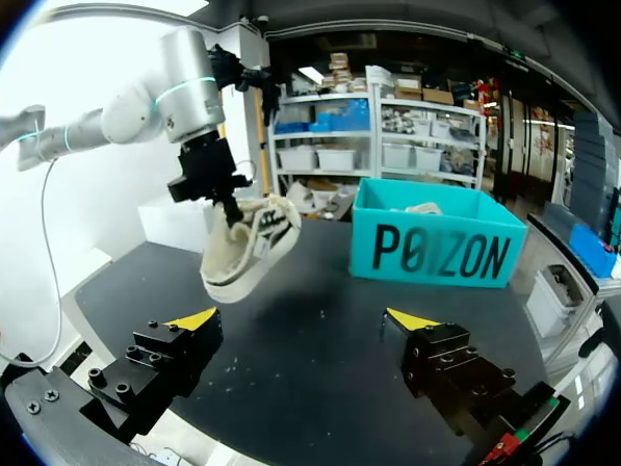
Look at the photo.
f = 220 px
Which object, the spot at pixel [312, 250] or the spot at pixel [299, 174], has more distance to the camera?
Farther: the spot at pixel [299, 174]
need distance the spot at pixel [338, 332] to the spot at pixel [299, 174]
Give it in cm. Roughly is fine.
approx 234 centimeters
Estimate how far from the lens the spot at pixel [338, 332] is. Give it in cm. Roughly is fine.
Around 33 centimeters.
Which one is less deep in the scene, the spot at pixel [157, 164] or the spot at pixel [422, 344]?
the spot at pixel [422, 344]
